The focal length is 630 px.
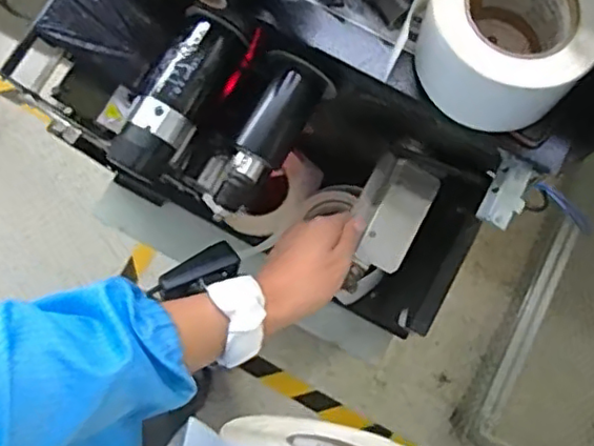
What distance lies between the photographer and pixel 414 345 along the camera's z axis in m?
1.43

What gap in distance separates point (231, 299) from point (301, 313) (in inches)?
2.46

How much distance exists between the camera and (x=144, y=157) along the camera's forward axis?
0.53 meters

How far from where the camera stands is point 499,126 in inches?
18.86

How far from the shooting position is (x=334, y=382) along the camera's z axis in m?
1.42

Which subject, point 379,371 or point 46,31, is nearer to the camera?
point 46,31

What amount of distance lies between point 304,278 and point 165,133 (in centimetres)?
16.9

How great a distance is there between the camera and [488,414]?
1.25 meters

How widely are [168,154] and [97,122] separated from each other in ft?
0.30

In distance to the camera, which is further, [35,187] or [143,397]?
[35,187]

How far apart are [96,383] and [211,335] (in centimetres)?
9.6

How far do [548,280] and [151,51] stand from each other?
3.381ft

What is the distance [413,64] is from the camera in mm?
493

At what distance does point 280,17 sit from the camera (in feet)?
1.74

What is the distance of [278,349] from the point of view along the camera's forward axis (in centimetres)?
144.5

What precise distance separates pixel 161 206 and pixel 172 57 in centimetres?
36.5

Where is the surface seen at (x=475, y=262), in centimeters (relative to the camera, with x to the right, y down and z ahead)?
(41.9, 9.1, 145.5)

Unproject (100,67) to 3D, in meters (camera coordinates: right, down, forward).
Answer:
(-0.167, -0.134, 0.554)

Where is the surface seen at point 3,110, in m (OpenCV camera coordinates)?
(-0.684, -0.267, 1.547)

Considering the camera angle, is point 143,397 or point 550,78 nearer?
point 550,78

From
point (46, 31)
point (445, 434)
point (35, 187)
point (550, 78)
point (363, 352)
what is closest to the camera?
point (550, 78)

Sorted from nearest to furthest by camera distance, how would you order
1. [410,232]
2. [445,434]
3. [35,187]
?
[410,232] < [445,434] < [35,187]

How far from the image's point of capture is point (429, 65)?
0.49 meters
